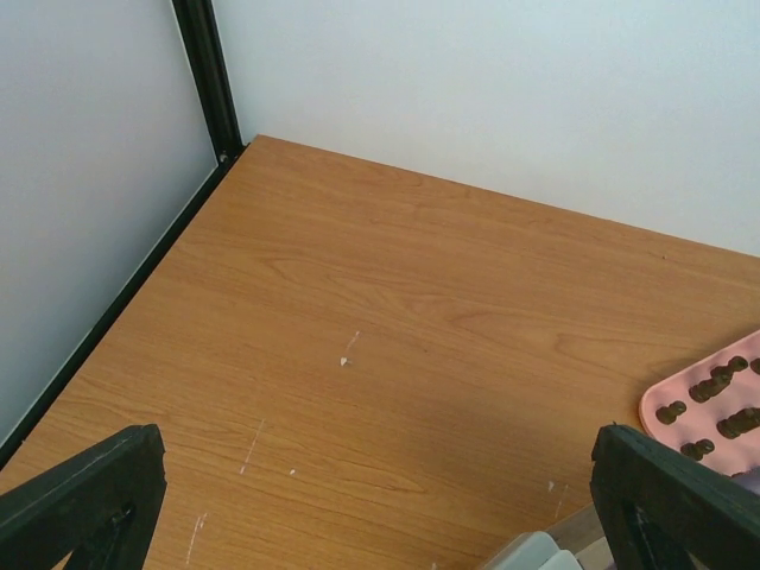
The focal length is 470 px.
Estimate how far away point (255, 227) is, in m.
0.529
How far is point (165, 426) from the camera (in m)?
0.388
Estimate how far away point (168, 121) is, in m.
0.534
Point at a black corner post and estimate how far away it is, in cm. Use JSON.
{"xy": [196, 20], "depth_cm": 49.9}
